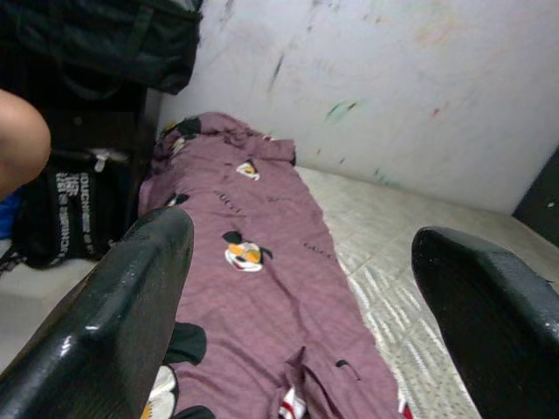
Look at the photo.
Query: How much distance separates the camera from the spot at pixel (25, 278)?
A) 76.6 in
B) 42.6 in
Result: B
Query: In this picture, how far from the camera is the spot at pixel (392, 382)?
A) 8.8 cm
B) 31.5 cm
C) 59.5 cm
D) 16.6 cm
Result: C
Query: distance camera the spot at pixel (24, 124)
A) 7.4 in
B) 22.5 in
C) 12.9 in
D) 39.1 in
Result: B
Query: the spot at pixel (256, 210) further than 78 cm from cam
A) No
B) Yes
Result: B
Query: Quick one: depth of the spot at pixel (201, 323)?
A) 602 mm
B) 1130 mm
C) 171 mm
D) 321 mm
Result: A
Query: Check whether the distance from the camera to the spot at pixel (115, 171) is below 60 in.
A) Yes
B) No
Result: A
